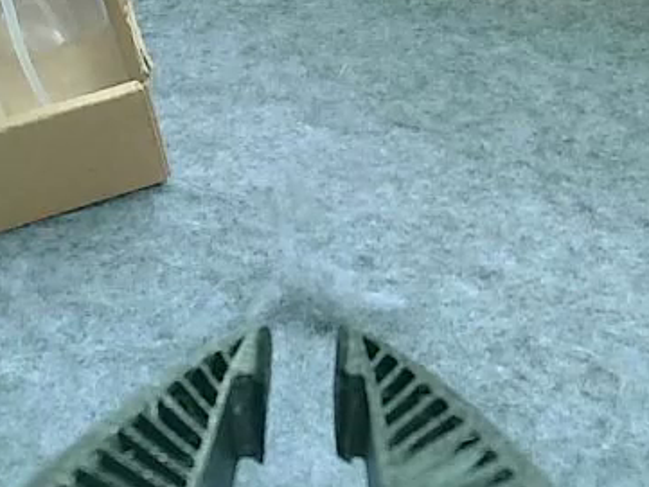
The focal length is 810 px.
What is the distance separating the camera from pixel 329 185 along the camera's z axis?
26.3 centimetres

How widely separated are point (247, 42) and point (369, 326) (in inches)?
5.70

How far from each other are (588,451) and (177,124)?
0.173 metres

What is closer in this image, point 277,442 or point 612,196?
point 277,442

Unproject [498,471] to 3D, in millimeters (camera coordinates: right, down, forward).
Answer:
(20, 26, 96)

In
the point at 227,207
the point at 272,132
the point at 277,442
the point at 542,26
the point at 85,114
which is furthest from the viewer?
the point at 542,26

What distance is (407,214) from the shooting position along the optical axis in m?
0.253

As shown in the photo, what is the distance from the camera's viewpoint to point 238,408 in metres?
0.122

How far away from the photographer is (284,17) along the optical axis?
0.329m

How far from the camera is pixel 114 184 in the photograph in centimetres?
25.8

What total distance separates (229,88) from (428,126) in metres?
0.077

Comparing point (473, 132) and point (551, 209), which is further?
point (473, 132)

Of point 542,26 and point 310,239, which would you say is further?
point 542,26

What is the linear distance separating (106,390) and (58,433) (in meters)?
0.016

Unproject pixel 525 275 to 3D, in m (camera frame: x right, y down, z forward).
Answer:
(0.058, 0.009, 0.234)

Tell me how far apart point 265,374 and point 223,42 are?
21.7 centimetres

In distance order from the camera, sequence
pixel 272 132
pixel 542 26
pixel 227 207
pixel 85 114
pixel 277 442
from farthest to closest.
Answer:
pixel 542 26, pixel 272 132, pixel 227 207, pixel 85 114, pixel 277 442

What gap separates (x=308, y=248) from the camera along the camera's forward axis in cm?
24.6

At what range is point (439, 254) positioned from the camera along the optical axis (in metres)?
0.241

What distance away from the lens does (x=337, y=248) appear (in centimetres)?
24.5

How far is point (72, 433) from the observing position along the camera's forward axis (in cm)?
21.0

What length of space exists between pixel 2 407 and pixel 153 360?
4.0cm

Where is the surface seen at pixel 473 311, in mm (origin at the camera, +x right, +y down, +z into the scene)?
(42, 19, 227)
